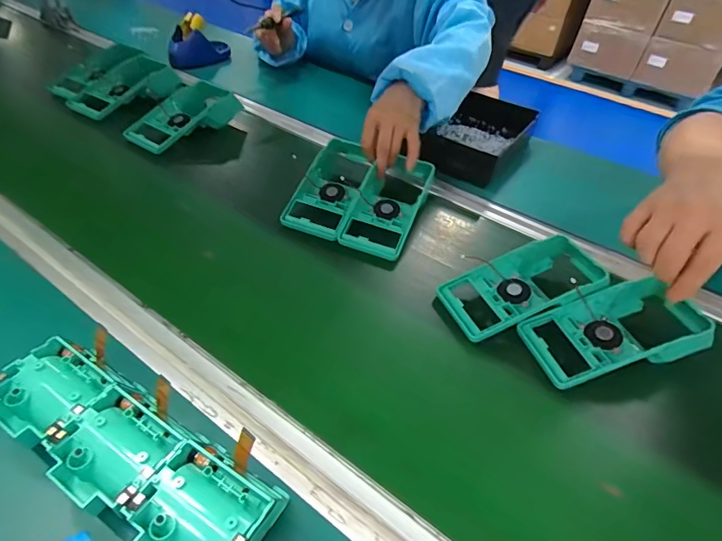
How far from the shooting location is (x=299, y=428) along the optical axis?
14.03 inches

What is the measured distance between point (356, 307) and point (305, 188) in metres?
0.245

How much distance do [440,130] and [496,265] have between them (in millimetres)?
381

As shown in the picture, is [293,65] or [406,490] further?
[293,65]

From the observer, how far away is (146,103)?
0.783m

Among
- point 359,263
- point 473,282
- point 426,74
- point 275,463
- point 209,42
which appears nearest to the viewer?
point 275,463

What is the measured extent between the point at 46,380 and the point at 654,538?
85.0 centimetres

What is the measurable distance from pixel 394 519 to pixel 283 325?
429 millimetres

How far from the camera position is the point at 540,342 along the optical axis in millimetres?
438

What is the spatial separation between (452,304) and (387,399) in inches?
14.36

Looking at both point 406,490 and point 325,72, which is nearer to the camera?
point 406,490

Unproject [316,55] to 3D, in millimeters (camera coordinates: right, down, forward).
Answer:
(-102, -495, 1003)

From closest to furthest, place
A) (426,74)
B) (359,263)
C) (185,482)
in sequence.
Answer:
1. (185,482)
2. (426,74)
3. (359,263)

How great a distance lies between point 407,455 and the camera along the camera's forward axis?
77.7 cm

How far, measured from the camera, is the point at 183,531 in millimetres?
263

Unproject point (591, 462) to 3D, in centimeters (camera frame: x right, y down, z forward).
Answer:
(40.2, 33.4, 75.8)

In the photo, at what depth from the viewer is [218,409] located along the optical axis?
359 millimetres

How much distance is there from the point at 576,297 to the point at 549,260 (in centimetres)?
8.3

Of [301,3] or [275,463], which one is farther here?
[301,3]

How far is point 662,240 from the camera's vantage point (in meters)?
0.395

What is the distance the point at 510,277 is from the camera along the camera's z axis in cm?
49.9

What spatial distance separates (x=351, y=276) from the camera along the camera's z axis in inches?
28.53

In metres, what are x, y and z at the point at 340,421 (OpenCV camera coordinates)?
(-0.036, 0.266, 0.764)
